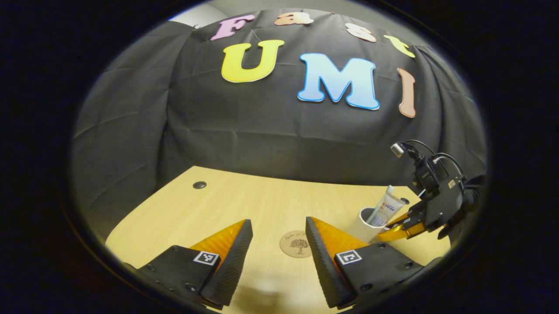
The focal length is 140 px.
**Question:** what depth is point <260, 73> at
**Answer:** 0.577 meters

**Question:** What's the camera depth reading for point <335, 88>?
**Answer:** 0.565 meters

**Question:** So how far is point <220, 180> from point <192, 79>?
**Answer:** 0.721 meters

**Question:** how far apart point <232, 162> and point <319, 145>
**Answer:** 0.474 meters

